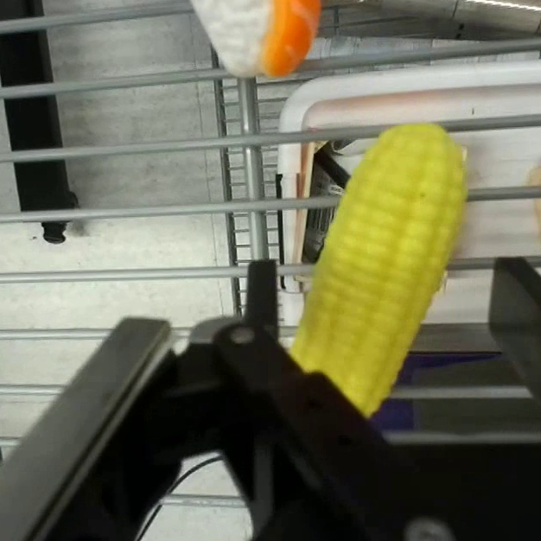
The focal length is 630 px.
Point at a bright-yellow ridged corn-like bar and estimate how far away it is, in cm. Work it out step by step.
Position in the image: (381, 264)
Endpoints: (324, 240), (440, 287)
Apparent span = sqrt((440 - 324)^2 + (287 - 240)^2) = 125 px
True span ≈ 3.1 cm
Distance = focal length * true span / apparent span = 630 * 3.1 / 125 = 15.6 cm
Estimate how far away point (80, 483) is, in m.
0.089
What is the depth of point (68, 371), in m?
1.032
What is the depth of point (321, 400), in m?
0.098
